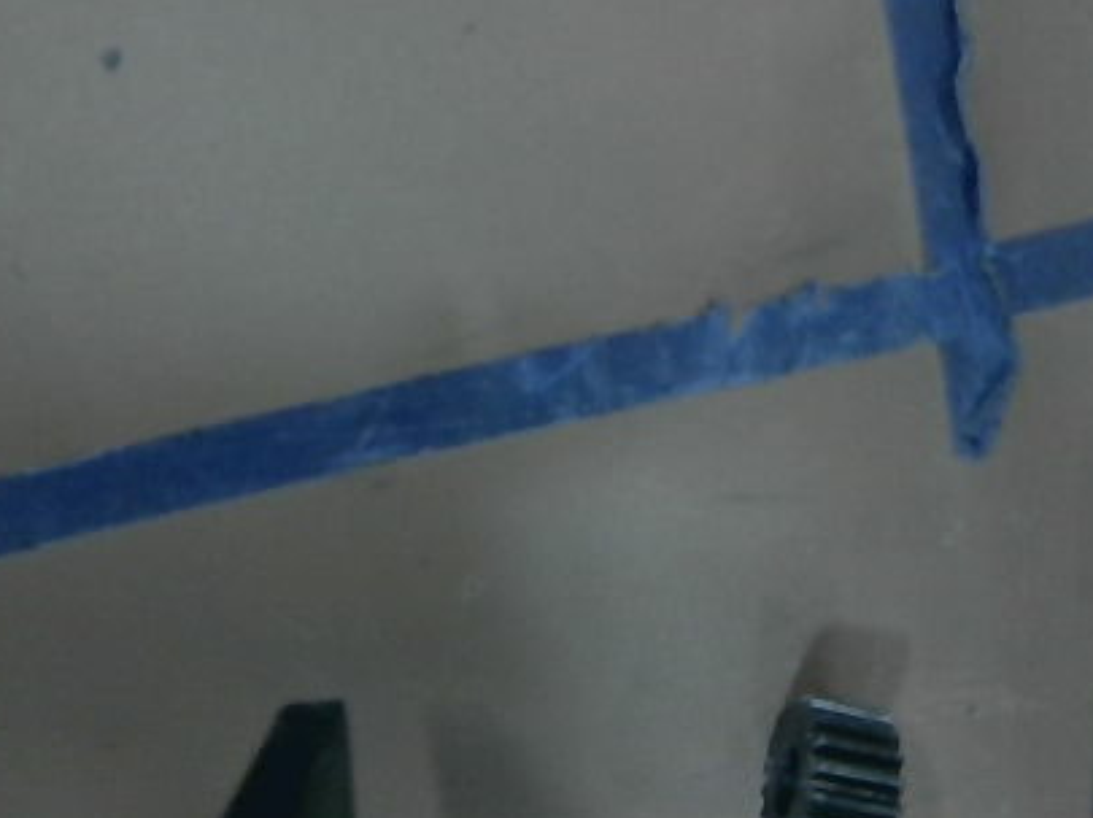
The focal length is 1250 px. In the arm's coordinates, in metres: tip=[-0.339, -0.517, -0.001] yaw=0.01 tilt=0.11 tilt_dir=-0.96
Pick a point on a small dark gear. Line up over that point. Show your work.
Small dark gear: pixel (835, 789)
Spot straight below the gripper: (708, 691)
Offset right in the picture ≈ 0.015 m
Offset up in the picture ≈ -0.009 m
Picture right, in the arm's axes = (cos(yaw), sin(yaw)) = (cos(0.01), sin(0.01)) = (1.000, 0.010)
Picture up, in the arm's axes = (-sin(yaw), cos(yaw)) = (-0.010, 1.000)
Move = offset right × picture right + offset up × picture up = 0.015 × (1.000, 0.010) + (-0.009) × (-0.010, 1.000) = (0.015, -0.009) m
Goal = tip + move = (-0.339, -0.517) + (0.015, -0.009) = (-0.324, -0.526) m
Distance to move = √(0.015² + (-0.009)²) = 0.017 m
Lined up before moving (within 0.02 m)? 0.017 < 0.02, so yes
